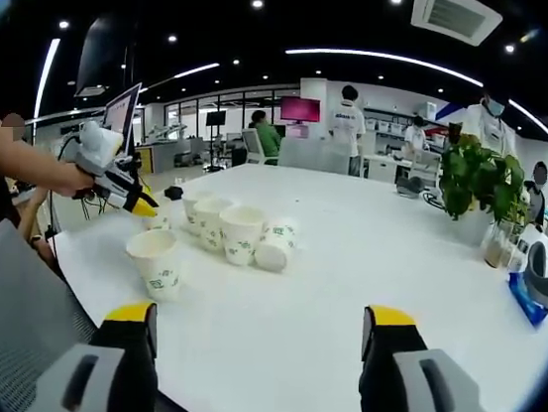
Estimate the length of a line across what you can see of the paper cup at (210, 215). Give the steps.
Actual size: about 9.7 cm
Endpoints: (204, 246), (215, 198)
Size in the image = sqrt((215 - 204)^2 + (246 - 198)^2) = 49 px
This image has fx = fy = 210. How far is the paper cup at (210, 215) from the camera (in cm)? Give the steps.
Depth = focal length * actual size / size in the image = 210 * 9.7 / 49 = 41.6 cm
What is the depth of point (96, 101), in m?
3.96
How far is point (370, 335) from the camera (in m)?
0.07
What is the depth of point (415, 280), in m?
0.28
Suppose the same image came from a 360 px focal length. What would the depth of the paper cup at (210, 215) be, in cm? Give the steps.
Depth = focal length * actual size / size in the image = 360 * 9.7 / 49 = 71.3 cm
